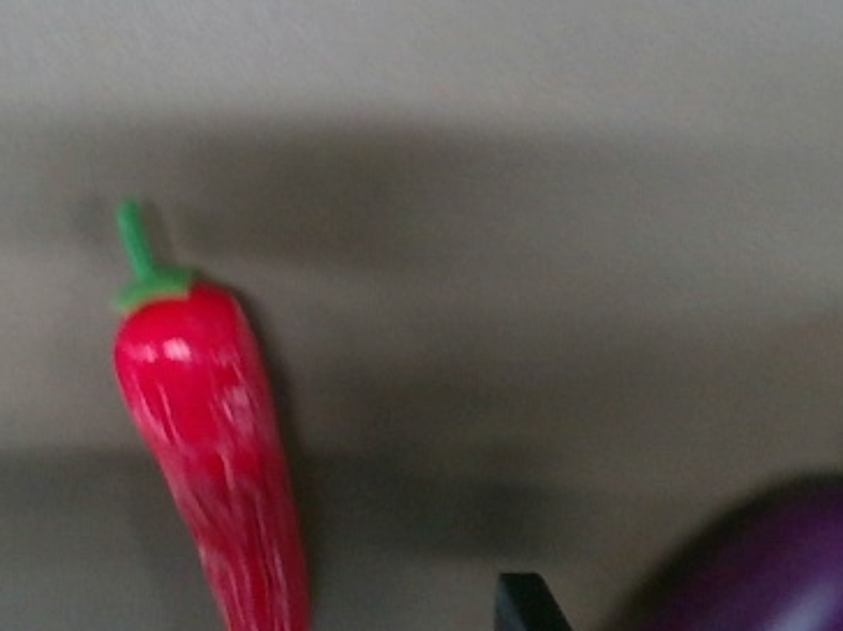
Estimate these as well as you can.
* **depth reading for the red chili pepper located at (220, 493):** 19.6cm
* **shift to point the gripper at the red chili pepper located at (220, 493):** 0.5cm left and 0.6cm up
